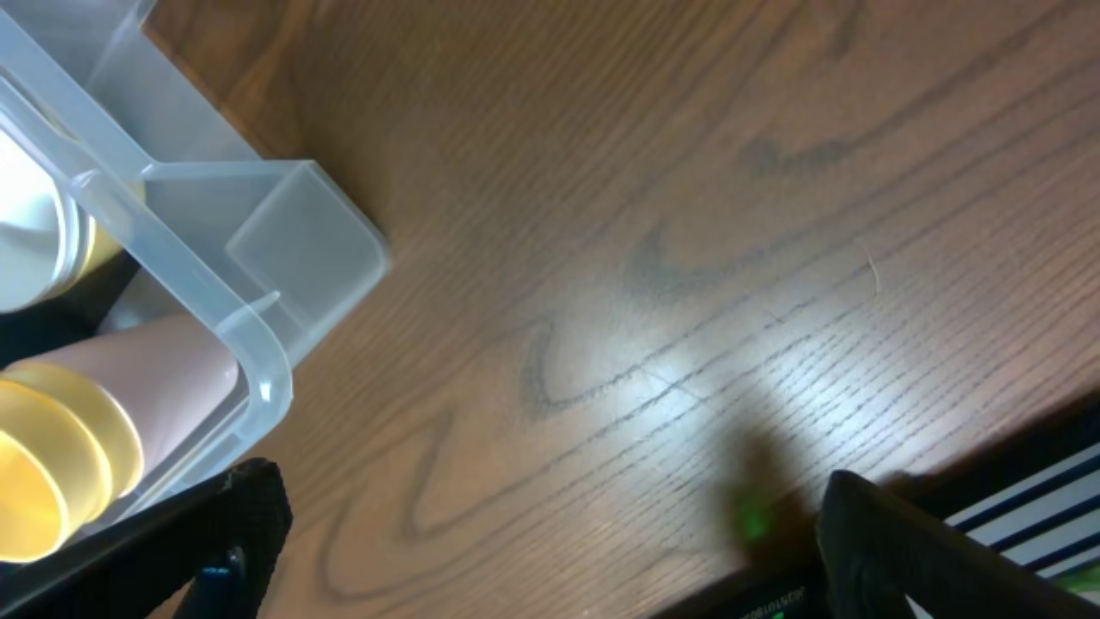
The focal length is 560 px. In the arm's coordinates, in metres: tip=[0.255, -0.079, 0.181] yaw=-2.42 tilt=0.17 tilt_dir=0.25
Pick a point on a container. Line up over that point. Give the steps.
Container: at (253, 243)
Going straight down, the gripper lands at: (605, 244)
Gap right in the picture ~ -0.190 m
Gap up in the picture ~ -0.007 m
Picture right, in the arm's axes = (cos(yaw), sin(yaw)) = (cos(-2.42), sin(-2.42)) = (-0.751, -0.661)
Picture up, in the arm's axes = (-sin(yaw), cos(yaw)) = (0.661, -0.751)
Move = gap right * picture right + gap up * picture up = -0.190 * (-0.751, -0.661) + (-0.007) * (0.661, -0.751) = (0.138, 0.131) m
Goal = tip + move = (0.255, -0.079) + (0.138, 0.131) = (0.393, 0.052) m
Distance to move = sqrt(0.138**2 + 0.131**2) = 0.190 m
Lined up before the move (within 0.02 m)? 0.190 >= 0.02, so no
